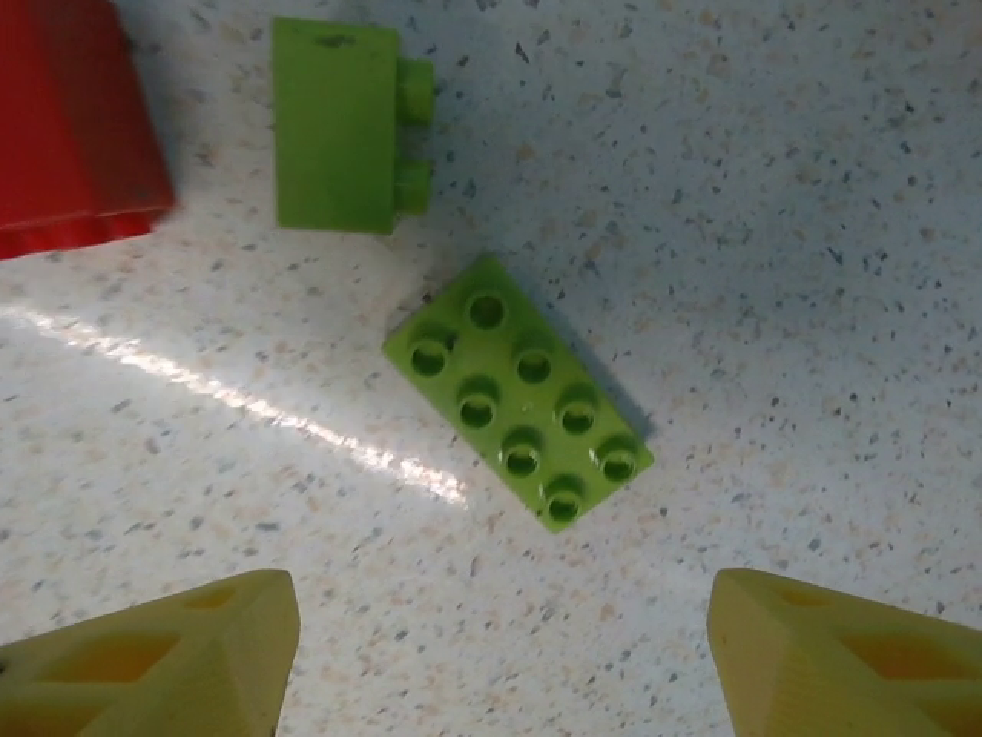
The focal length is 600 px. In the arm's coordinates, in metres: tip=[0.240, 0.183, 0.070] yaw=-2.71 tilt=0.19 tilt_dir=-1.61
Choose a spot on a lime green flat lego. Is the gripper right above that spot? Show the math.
Lime green flat lego: at (522, 392)
Going straight down, the gripper lands at: (482, 463)
Offset right in the picture ≈ 0.009 m
Offset up in the picture ≈ 0.018 m
Picture right, in the arm's axes = (cos(yaw), sin(yaw)) = (cos(-2.71), sin(-2.71)) = (-0.908, -0.418)
Picture up, in the arm's axes = (-sin(yaw), cos(yaw)) = (0.418, -0.908)
Move = offset right × picture right + offset up × picture up = 0.009 × (-0.908, -0.418) + 0.018 × (0.418, -0.908) = (-0.001, -0.020) m
Target = tip + move = (0.240, 0.183) + (-0.001, -0.020) = (0.239, 0.163) m
Distance to move = √((-0.001)² + (-0.020)²) = 0.02002 m
Lined up (within 0.02 m)? 0.02002 ≥ 0.02, so no
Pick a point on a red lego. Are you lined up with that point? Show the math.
Red lego: at (69, 129)
Going straight down, the gripper lands at: (482, 463)
Offset right in the picture ≈ -0.065 m
Offset up in the picture ≈ 0.071 m
Picture right, in the arm's axes = (cos(yaw), sin(yaw)) = (cos(-2.71), sin(-2.71)) = (-0.908, -0.418)
Picture up, in the arm's axes = (-sin(yaw), cos(yaw)) = (0.418, -0.908)
Move = offset right × picture right + offset up × picture up = -0.065 × (-0.908, -0.418) + 0.071 × (0.418, -0.908) = (0.089, -0.037) m
Target = tip + move = (0.240, 0.183) + (0.089, -0.037) = (0.329, 0.146) m
Distance to move = √(0.089² + (-0.037)²) = 0.096 m
Lined up (within 0.02 m)? 0.096 ≥ 0.02, so no
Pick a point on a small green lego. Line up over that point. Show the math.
Small green lego: at (339, 146)
Going straight down, the gripper lands at: (482, 463)
Offset right in the picture ≈ -0.023 m
Offset up in the picture ≈ 0.068 m
Picture right, in the arm's axes = (cos(yaw), sin(yaw)) = (cos(-2.71), sin(-2.71)) = (-0.908, -0.418)
Picture up, in the arm's axes = (-sin(yaw), cos(yaw)) = (0.418, -0.908)
Move = offset right × picture right + offset up × picture up = -0.023 × (-0.908, -0.418) + 0.068 × (0.418, -0.908) = (0.049, -0.052) m
Target = tip + move = (0.240, 0.183) + (0.049, -0.052) = (0.289, 0.131) m
Distance to move = √(0.049² + (-0.052)²) = 0.071 m
Already lined up (within 0.02 m)? 0.071 ≥ 0.02, so no
